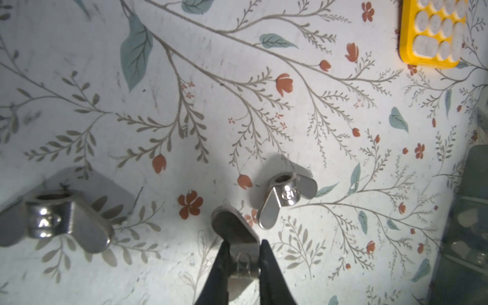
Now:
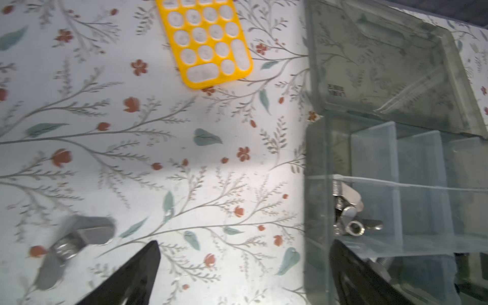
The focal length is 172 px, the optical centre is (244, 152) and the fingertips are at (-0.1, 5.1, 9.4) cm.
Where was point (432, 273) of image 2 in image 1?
out of view
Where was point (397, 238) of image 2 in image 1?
out of view
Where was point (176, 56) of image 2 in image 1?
[407, 15]
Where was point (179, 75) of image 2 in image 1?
[395, 39]
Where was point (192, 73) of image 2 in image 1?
[418, 43]
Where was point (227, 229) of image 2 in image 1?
[389, 222]
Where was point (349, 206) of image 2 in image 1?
out of view
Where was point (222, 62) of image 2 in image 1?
[442, 43]
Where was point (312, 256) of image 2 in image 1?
[444, 272]
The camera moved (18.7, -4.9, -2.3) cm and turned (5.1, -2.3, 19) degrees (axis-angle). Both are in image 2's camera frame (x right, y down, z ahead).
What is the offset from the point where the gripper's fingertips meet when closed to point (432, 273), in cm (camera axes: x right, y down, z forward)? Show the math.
In image 1: out of view, so can't triangulate
Depth by eye ≈ 19.6 cm
Right of the camera ≈ 21.7 cm
Down from the camera ≈ 13.0 cm
From the fingertips = (right, down, depth) - fingertips = (21.7, 13.0, 19.6) - (-0.1, 5.1, 9.4) = (21.8, 7.9, 10.2) cm
Would closing now pinch that exact spot? no
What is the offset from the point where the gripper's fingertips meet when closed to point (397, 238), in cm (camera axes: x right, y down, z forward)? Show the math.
In image 1: out of view, so can't triangulate
Depth by eye ≈ 16.9 cm
Right of the camera ≈ 15.2 cm
Down from the camera ≈ 8.0 cm
From the fingertips = (right, down, depth) - fingertips = (15.2, 8.0, 16.9) - (-0.1, 5.1, 9.4) = (15.3, 2.9, 7.5) cm
Would closing now pinch that exact spot? no
